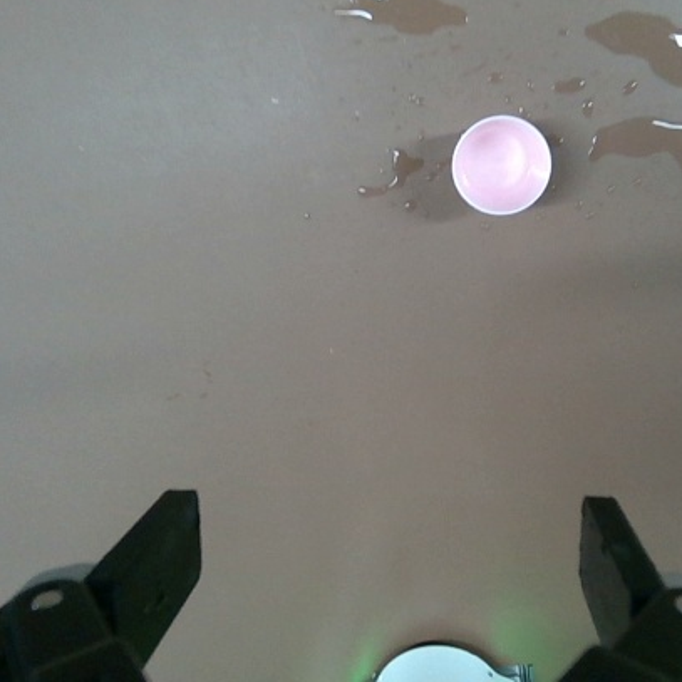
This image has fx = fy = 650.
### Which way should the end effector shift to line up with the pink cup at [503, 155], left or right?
The lateral correction needed for the pink cup at [503, 155] is to the right.

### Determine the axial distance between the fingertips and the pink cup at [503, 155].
Along the tool axis, the pink cup at [503, 155] sits beyond the tool tip by 16.2 inches.

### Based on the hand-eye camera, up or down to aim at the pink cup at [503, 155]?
To aim directly at the pink cup at [503, 155], the end effector must shift, in its own camera frame, up.

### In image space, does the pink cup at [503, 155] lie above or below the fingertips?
The pink cup at [503, 155] appears above the fingertips in the camera image.

